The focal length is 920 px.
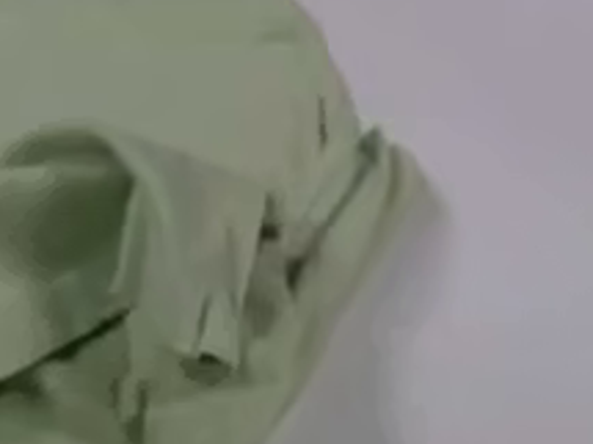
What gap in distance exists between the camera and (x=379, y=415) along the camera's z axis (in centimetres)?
26.6

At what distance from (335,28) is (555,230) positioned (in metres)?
0.152

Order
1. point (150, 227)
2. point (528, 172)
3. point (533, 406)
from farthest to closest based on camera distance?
point (528, 172)
point (533, 406)
point (150, 227)

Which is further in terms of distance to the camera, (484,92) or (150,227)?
(484,92)

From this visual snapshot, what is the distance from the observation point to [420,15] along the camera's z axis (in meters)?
0.476

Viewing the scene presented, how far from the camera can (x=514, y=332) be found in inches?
12.03

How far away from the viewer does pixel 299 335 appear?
0.267 metres

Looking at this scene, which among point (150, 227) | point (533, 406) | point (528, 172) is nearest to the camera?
point (150, 227)

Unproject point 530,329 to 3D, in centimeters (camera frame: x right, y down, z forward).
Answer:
(7.5, 3.5, 30.9)

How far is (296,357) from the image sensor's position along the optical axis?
26.2cm

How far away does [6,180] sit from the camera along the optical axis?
0.253 meters

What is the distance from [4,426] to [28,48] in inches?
6.87

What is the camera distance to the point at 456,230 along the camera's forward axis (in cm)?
34.2

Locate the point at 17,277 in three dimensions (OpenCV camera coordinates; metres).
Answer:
(-0.079, 0.015, 0.252)

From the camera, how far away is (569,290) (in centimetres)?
32.9

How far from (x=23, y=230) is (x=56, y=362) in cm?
3.9

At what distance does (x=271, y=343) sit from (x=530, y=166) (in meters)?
0.172

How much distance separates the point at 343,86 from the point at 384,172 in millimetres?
51

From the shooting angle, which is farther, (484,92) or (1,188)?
(484,92)

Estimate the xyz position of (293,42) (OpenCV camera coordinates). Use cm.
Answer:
(-0.3, -7.1, 37.9)

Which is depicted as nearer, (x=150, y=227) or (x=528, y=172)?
(x=150, y=227)

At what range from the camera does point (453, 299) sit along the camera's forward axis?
313 mm

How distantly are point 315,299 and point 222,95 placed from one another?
9.7cm
